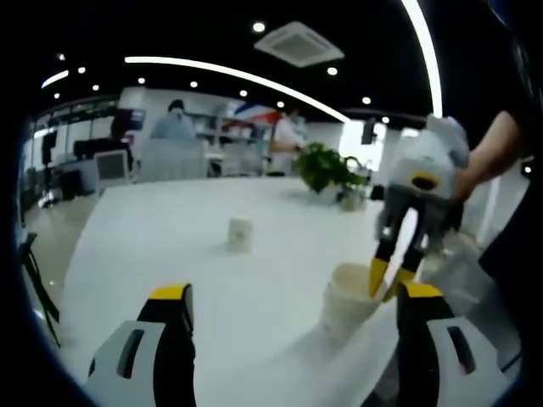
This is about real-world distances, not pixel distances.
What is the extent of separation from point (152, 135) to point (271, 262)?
2355mm

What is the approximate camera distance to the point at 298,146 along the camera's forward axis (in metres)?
1.64

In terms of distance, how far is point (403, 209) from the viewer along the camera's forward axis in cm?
17.2

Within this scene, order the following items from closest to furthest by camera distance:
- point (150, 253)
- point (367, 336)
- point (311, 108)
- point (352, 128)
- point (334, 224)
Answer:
point (367, 336) < point (150, 253) < point (334, 224) < point (352, 128) < point (311, 108)

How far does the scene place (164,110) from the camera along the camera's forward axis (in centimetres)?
332.4

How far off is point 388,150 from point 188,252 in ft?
18.22

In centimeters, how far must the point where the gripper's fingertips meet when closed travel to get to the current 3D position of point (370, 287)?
11.0

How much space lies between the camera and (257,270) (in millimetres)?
350

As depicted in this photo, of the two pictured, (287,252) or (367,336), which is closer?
(367,336)

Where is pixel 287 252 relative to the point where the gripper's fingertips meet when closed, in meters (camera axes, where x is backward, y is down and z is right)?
(-0.312, 0.057, -0.003)

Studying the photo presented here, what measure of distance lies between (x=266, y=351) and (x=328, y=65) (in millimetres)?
4125

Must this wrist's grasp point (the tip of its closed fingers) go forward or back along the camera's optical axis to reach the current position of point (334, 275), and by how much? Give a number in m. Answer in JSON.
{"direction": "forward", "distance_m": 0.076}

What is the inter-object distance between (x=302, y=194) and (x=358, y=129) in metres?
5.13

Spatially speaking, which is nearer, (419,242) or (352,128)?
(419,242)

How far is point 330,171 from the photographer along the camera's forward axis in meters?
0.83

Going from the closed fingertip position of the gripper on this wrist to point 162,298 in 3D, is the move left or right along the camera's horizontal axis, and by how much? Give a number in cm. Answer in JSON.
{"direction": "left", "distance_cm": 6.8}

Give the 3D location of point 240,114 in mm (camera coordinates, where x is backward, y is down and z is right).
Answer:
(-4873, -2903, -1510)

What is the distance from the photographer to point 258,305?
26.0cm

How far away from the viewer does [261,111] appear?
5279 mm

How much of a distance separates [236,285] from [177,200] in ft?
1.73

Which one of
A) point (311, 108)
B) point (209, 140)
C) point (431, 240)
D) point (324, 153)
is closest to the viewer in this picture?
point (431, 240)

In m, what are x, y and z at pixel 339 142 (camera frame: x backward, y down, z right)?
(-5.471, -2.169, 1.636)

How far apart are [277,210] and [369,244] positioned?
372mm

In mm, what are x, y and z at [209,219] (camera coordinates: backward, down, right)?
(-536, 34, -253)

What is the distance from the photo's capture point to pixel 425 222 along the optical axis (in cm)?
15.3

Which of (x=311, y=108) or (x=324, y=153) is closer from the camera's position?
(x=324, y=153)

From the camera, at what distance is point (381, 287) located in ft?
0.55
